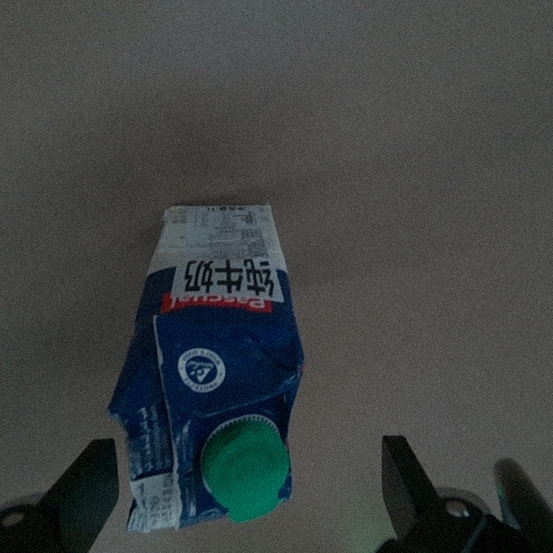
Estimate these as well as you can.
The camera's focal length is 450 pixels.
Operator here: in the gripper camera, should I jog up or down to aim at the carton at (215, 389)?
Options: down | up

up

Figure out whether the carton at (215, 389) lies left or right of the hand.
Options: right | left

left

